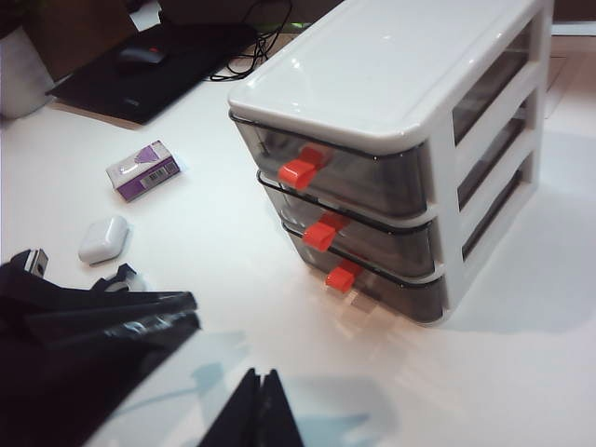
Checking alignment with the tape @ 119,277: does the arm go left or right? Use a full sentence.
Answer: In the photo, the tape @ 119,277 is found to the left of the gripper.
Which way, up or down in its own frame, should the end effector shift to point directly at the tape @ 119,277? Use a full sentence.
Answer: In the gripper's frame, pointing straight at the tape @ 119,277 requires the gripper to move down.
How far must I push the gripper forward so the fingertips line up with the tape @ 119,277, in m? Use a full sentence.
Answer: Only counting the approach direction, the tape @ 119,277 is forward of the fingertip plane by 0.240 m.
